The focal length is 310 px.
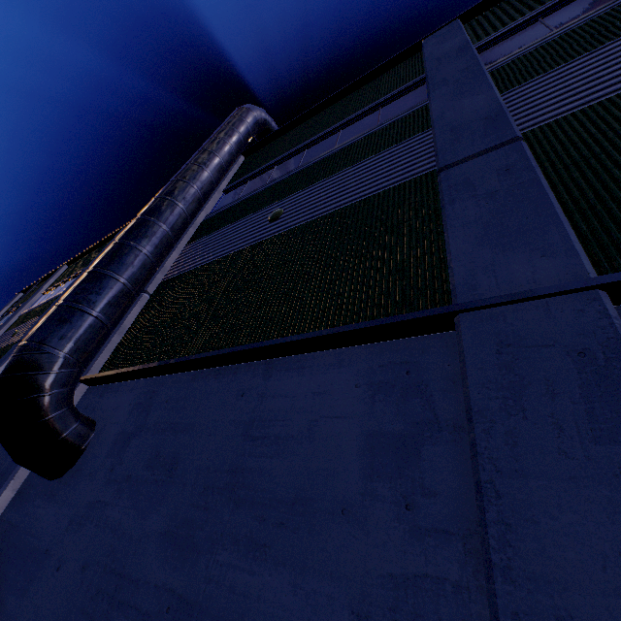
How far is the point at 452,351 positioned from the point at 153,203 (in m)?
7.16

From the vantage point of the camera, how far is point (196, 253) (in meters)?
8.10

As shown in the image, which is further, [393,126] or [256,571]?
[393,126]

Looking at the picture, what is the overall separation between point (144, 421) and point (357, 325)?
3521mm

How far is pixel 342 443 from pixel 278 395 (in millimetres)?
996

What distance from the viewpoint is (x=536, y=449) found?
1.81 metres

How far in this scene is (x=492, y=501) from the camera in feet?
5.81

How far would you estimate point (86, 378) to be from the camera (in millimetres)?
5992

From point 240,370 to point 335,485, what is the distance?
2.04 meters

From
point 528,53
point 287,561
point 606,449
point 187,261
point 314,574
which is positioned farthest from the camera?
point 187,261

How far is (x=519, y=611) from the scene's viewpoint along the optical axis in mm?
1470

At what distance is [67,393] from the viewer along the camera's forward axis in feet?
16.0

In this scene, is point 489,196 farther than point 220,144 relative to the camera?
No

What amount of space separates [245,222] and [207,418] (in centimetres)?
518

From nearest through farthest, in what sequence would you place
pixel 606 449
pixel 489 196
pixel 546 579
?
pixel 546 579, pixel 606 449, pixel 489 196

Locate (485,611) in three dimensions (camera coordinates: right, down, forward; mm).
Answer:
(941, 1618, 1668)

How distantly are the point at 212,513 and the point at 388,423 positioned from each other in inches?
74.6

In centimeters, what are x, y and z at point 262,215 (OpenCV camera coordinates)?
(-113, -222, 729)

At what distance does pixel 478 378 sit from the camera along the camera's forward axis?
2.23m

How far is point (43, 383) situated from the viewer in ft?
15.1

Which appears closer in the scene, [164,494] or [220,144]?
[164,494]

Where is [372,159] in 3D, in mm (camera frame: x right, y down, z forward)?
(1200, -2938, 6047)

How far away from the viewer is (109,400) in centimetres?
550
